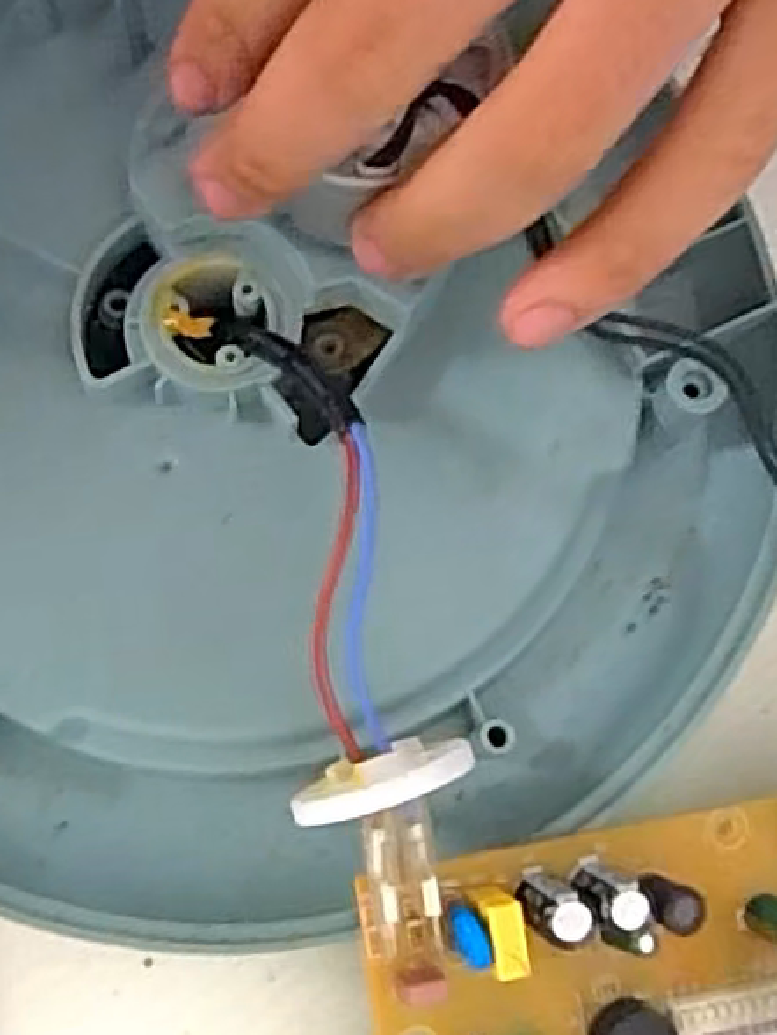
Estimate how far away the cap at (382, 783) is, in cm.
20.2
